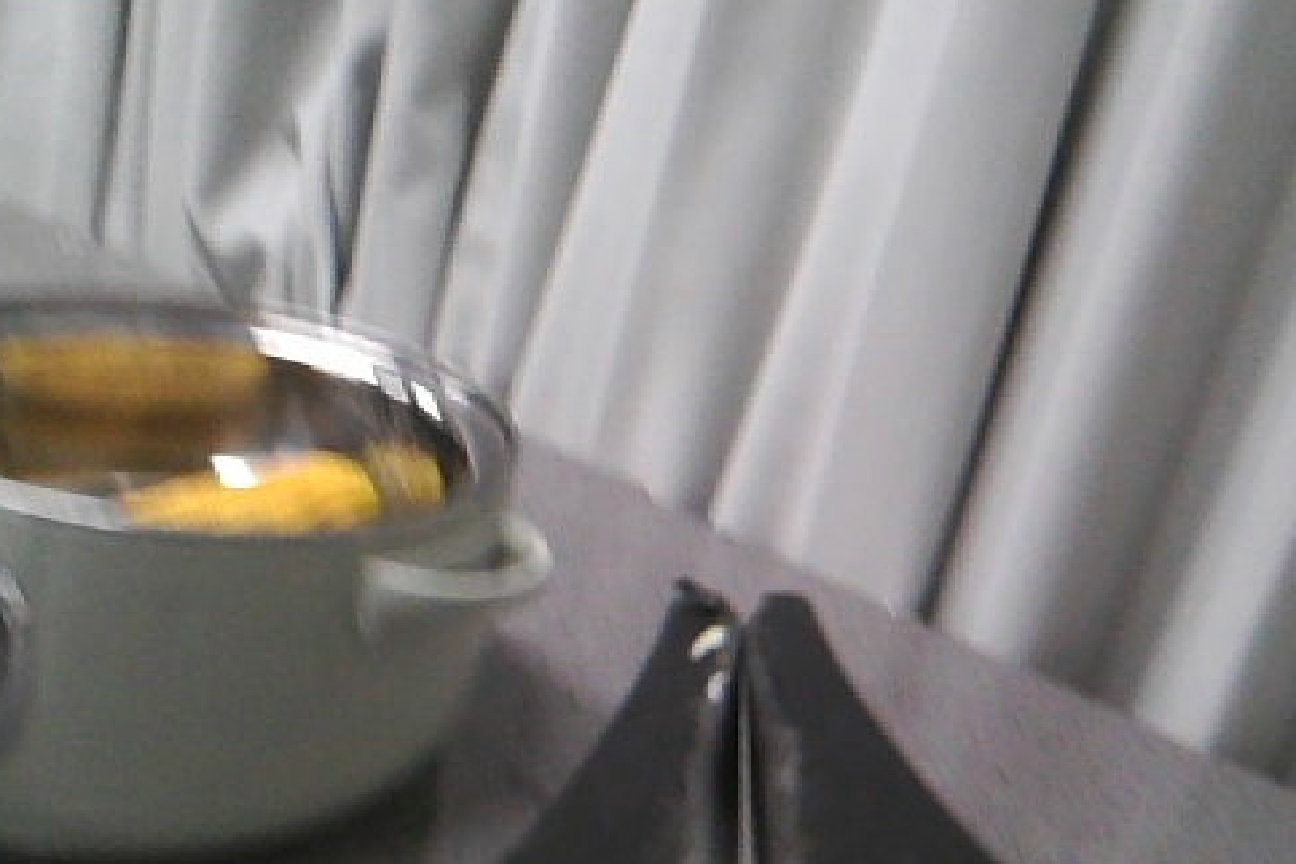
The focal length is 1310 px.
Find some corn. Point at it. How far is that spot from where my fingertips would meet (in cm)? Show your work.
Where the fingertips would meet: at (756, 683), depth ≈ 11.7 cm
Corn: at (122, 374), depth ≈ 57.1 cm
Forward = object depth − fingertip depth = 57.1 − 11.7 = 45.4 cm
Right of the fingertips ≈ -27.1 cm
Down from the fingertips ≈ -1.1 cm
Total distance = √(forward² + right² + down²) = √(45.4² + (-27.1)² + (-1.1)²) = 52.9 cm
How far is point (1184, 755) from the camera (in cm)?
71.6
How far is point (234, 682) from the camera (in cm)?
40.5
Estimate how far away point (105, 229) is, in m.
1.150
